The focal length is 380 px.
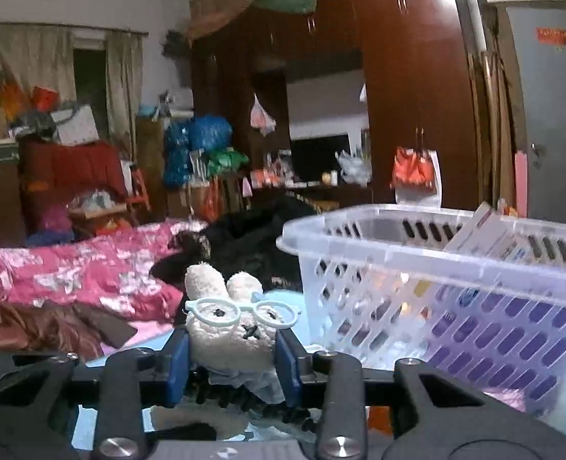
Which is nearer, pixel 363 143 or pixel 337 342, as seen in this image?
pixel 337 342

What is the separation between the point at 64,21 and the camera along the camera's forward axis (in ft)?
9.312

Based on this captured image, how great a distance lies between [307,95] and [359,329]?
335.0 cm

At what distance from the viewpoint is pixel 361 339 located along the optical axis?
0.908 feet

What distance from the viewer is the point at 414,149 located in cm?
238.2

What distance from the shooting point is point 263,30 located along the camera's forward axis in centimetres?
293.4

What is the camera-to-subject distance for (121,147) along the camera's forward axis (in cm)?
340.2

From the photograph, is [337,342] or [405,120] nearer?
[337,342]

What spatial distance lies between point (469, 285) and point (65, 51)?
12.678 ft

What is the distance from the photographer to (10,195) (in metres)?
2.272

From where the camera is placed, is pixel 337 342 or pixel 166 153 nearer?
pixel 337 342

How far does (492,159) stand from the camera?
2.282m

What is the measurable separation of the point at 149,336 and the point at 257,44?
9.067ft

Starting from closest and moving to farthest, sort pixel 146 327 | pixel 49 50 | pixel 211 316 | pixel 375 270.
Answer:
pixel 211 316
pixel 375 270
pixel 146 327
pixel 49 50

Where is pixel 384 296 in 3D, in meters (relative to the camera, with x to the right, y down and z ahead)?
(0.071, 0.045, 0.253)

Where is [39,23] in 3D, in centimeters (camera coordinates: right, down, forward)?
(-220.9, -201.4, 264.4)

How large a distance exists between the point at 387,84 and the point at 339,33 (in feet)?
1.805

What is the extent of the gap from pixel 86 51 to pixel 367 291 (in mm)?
3875

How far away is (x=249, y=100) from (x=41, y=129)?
1.774 metres

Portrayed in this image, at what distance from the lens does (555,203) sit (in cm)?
205.2

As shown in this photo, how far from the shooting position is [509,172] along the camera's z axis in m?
2.264

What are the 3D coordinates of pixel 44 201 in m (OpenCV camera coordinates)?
(-1.816, -0.239, 2.493)

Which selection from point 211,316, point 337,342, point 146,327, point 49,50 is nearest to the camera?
point 211,316
